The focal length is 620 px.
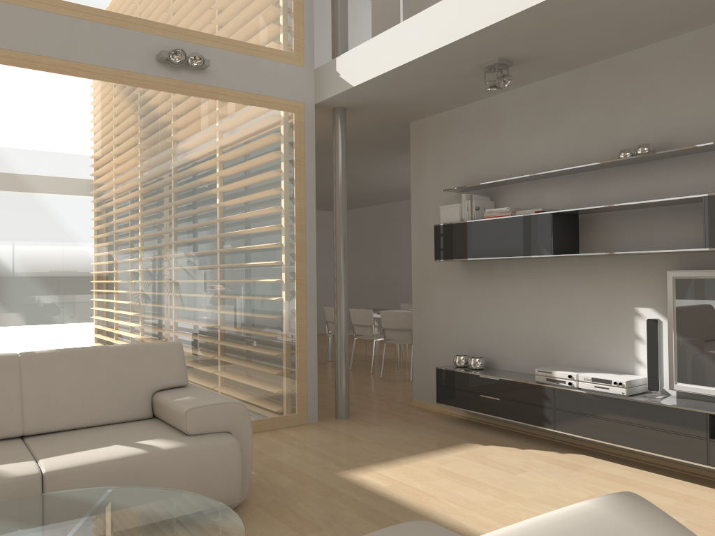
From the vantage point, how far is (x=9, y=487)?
2549mm

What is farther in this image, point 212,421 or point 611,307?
point 611,307

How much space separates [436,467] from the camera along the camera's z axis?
13.0ft

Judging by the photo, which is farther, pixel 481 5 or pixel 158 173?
pixel 158 173

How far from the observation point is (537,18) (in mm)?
3564

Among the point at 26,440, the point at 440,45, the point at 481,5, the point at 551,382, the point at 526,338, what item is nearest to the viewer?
the point at 26,440

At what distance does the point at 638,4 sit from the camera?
3.39m

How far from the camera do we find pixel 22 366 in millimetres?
3236

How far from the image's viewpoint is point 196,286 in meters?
4.65

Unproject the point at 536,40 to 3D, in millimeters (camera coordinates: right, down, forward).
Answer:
(1129, -1433, 3904)

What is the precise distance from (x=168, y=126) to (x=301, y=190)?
1.18 meters

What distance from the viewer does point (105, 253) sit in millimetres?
4280

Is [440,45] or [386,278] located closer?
[440,45]

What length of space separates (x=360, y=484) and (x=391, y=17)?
4566 mm

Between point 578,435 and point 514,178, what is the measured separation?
6.18ft

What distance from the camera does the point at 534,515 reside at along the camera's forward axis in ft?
10.3

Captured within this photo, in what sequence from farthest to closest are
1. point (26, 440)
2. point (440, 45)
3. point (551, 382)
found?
point (551, 382)
point (440, 45)
point (26, 440)

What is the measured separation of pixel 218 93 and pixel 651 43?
10.1 feet

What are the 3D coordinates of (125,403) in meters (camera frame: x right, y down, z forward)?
(-1.29, 0.75, 3.44)

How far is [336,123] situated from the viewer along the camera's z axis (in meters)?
5.36

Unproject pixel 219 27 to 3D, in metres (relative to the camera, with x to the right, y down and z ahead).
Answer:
(-1.07, -1.86, 4.80)

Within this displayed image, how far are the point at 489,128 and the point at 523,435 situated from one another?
8.09ft

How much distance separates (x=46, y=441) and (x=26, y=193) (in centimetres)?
174
